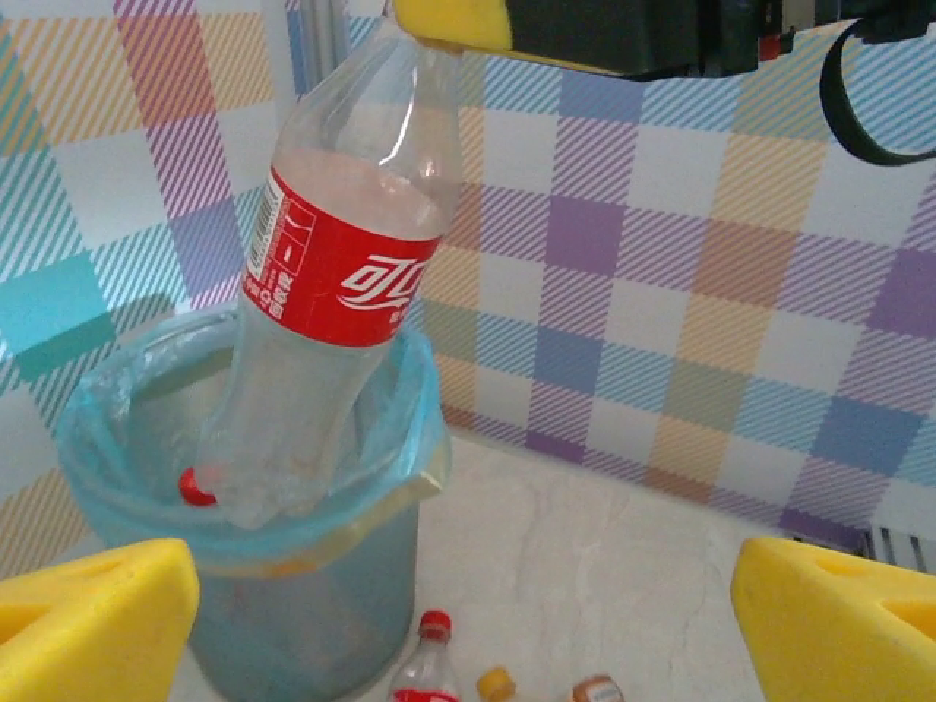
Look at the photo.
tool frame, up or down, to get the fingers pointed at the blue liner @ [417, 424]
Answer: The gripper should go down.
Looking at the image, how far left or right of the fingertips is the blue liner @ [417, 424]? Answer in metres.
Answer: Just about 0.029 m left.
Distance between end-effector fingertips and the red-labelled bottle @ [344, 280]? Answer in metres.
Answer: The red-labelled bottle @ [344, 280] is 0.112 m away.
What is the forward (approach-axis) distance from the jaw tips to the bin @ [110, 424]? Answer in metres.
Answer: 0.284 m forward.
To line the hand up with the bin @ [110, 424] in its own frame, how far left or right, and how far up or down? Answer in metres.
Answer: It's 0.256 m left and 0.158 m down.
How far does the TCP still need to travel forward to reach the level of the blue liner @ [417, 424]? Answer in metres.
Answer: About 0.260 m.
